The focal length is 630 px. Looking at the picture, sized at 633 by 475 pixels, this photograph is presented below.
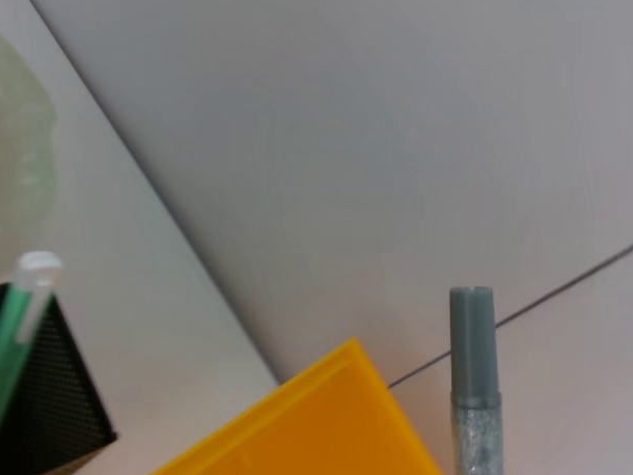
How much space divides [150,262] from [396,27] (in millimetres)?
219

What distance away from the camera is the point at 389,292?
0.369 meters

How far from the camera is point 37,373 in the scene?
10.08 inches

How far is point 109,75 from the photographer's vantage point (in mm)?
460

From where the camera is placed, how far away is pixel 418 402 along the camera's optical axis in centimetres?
38.3

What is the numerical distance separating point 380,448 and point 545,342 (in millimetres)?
100

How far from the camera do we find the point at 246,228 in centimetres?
42.1

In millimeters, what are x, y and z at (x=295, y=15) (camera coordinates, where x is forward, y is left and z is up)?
(351, 12, 124)

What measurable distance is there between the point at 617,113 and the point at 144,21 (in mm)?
302

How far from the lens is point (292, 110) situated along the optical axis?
0.371 m

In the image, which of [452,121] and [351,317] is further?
[351,317]

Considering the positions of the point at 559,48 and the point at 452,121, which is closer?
the point at 559,48

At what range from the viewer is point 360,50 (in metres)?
0.333

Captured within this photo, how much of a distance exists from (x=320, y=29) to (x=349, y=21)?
19 millimetres

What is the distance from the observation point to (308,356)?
16.70 inches

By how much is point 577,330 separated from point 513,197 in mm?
74

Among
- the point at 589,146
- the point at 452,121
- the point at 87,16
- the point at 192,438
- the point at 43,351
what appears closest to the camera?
the point at 43,351

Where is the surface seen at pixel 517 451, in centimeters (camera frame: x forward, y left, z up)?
(35.1, -11.2, -11.9)

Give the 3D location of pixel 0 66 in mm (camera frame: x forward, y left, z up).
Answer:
(374, 185, 100)

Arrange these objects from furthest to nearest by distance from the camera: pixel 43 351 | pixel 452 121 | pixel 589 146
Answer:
pixel 452 121 → pixel 589 146 → pixel 43 351

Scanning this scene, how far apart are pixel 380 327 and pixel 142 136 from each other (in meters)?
0.222

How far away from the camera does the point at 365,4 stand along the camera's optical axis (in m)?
0.324

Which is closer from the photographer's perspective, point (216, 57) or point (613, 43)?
point (613, 43)
